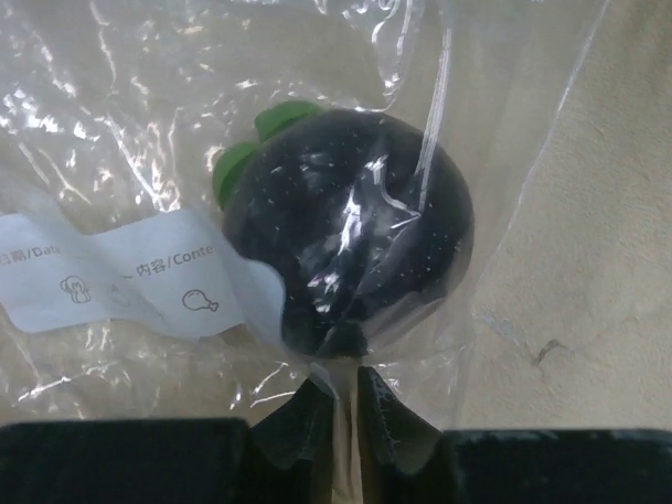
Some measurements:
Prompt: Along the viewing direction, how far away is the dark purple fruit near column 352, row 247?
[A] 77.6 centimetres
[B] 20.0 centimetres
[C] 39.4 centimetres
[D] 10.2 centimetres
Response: D

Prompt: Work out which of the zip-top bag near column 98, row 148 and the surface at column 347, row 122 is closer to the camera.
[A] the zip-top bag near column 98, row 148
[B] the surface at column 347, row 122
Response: B

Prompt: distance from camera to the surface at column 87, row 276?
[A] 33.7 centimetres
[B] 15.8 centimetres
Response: B

